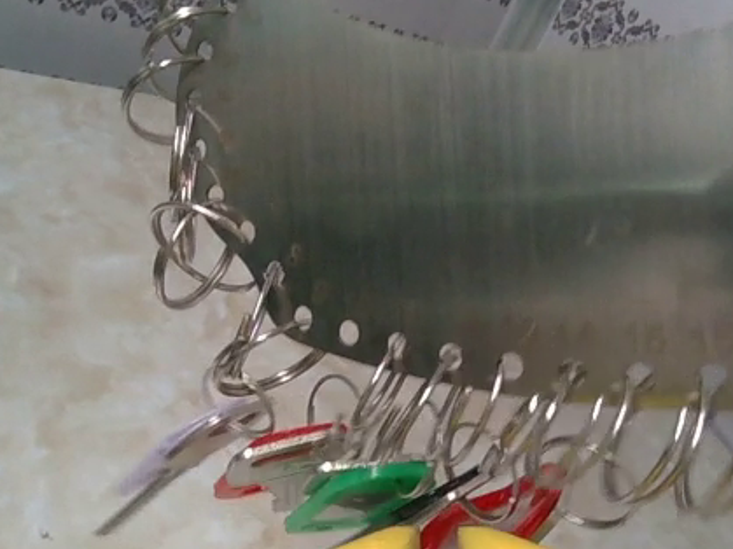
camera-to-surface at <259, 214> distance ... 126 mm
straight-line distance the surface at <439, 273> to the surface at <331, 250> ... 21 mm
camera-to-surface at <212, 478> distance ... 371 mm
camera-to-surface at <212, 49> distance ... 126 mm
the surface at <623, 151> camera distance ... 92 mm
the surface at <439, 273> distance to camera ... 109 mm
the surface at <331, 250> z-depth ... 119 mm
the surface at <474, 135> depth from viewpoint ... 104 mm
